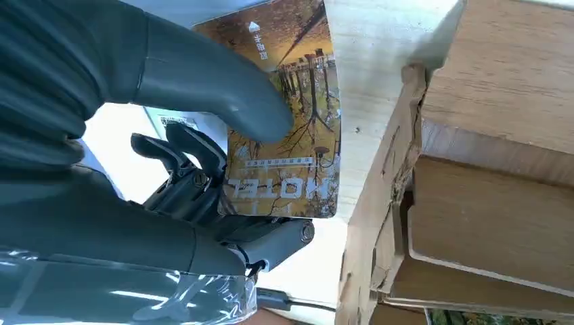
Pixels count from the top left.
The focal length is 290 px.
> So which is further, point column 412, row 93 or point column 397, row 95?
point column 397, row 95
> So which is further, point column 338, row 236 or point column 409, row 57?
point column 338, row 236
> What's the camera's distance to point column 436, row 216?
about 4.6 inches
> What's the camera's distance to point column 334, row 22?
about 5.3 inches
> What's the camera depth reading for point column 537, row 78?
about 4.6 inches
> Compute the norm of the vector from point column 436, row 216 to point column 412, row 93.
about 2.1 inches
